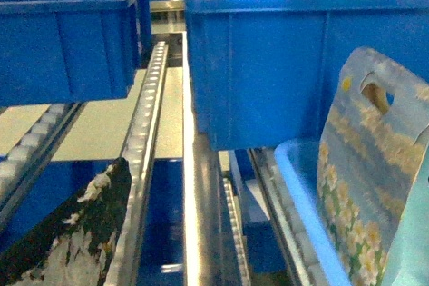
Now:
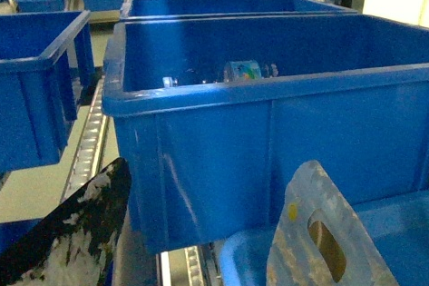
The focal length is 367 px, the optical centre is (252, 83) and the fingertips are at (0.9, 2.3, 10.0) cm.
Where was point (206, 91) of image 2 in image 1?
out of view
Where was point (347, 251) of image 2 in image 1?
[395, 89]
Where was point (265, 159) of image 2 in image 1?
[318, 68]
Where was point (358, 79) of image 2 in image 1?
[405, 1]
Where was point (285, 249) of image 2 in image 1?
[337, 120]
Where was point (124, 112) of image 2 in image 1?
[204, 8]
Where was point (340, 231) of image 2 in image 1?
[390, 79]
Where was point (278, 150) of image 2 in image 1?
[330, 62]
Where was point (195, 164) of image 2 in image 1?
[258, 67]
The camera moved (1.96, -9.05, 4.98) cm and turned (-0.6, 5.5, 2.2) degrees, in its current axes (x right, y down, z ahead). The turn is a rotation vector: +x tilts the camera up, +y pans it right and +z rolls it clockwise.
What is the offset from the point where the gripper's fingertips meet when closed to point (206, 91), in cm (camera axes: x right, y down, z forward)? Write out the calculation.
In image 1: out of view, so can't triangulate
Depth ≈ 29.2 cm
Right of the camera = (x - centre x) · depth / focal length = (206 - 252) · 29.2 / 367 = -3.7 cm
Down from the camera = (y - centre y) · depth / focal length = (91 - 83) · 29.2 / 367 = 0.6 cm
Offset = (right, down, depth) - fingertips = (-3.7, 0.6, 29.2) - (0.9, 2.3, 10.0) = (-4.6, -1.7, 19.2) cm
If I closed now, would that point be between the fingertips? no
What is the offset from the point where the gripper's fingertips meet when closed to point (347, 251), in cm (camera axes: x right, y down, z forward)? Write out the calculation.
In image 1: (395, 89)
Lens distortion: small
With the camera's turn undone = (395, 89) rotated by (0.6, -5.5, -2.2) degrees = (356, 80)
Parallax in y = 80 - 251 = -171 px
Pixels from centre = 80 - 83 = -3 px
Depth = (focal length · move down - pixels from centre · move ahead) / parallax = (367 · (-9.05) - (-3) · 4.98) / (-171) = (-3321.35 - (-14.94)) / (-171) = -3306.41 / (-171) = 19.3 cm
Right of the camera = (x - centre x) · depth / focal length = (347 - 252) · 19.3 / 367 = 5.0 cm
Down from the camera = (y - centre y) · depth / focal length = (251 - 83) · 19.3 / 367 = 8.8 cm
Offset = (right, down, depth) - fingertips = (5.0, 8.8, 19.3) - (0.9, 2.3, 10.0) = (4.1, 6.5, 9.3) cm
If I closed now, would that point be between the fingertips? no
